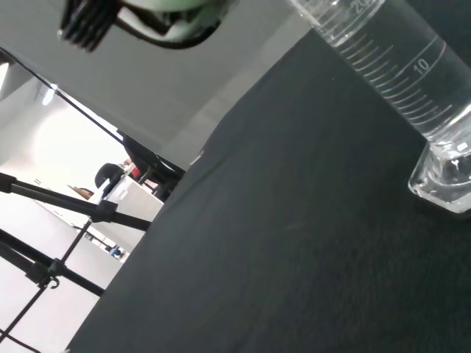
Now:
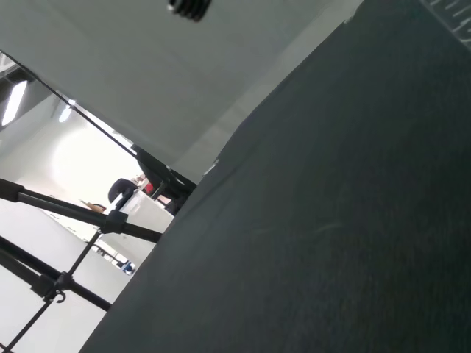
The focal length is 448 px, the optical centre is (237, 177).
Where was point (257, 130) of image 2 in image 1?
[239, 125]
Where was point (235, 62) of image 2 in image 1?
[219, 50]
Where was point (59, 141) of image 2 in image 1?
[43, 125]
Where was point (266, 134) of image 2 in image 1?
[248, 130]
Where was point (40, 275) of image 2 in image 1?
[34, 262]
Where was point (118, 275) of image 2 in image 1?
[108, 260]
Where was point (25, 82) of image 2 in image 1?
[6, 65]
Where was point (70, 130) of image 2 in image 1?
[53, 112]
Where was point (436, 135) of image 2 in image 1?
[378, 153]
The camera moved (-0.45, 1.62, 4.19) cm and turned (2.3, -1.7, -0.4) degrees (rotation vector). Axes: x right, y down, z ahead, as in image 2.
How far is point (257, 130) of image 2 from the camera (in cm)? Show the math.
In image 1: (239, 125)
Lens distortion: small
Without the rotation = (239, 125) rotated by (-2.3, 1.7, 0.4) degrees = (253, 143)
Disparity in y = 143 - 130 = 13 px
Pixels from centre = 143 - 177 = -34 px
Depth = (focal length * move down - pixels from centre * move ahead) / disparity = (448 * 1.62 - (-34) * 4.19) / 13 = (725.76 - (-142.46)) / 13 = 868.22 / 13 = 66.8 cm
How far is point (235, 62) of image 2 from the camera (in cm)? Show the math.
In image 1: (219, 50)
Lens distortion: small
Without the rotation = (219, 50) rotated by (-2.3, 1.7, 0.4) degrees = (233, 69)
Disparity in y = 69 - 62 = 7 px, too small to triangulate
Estimated depth: about 157.1 cm
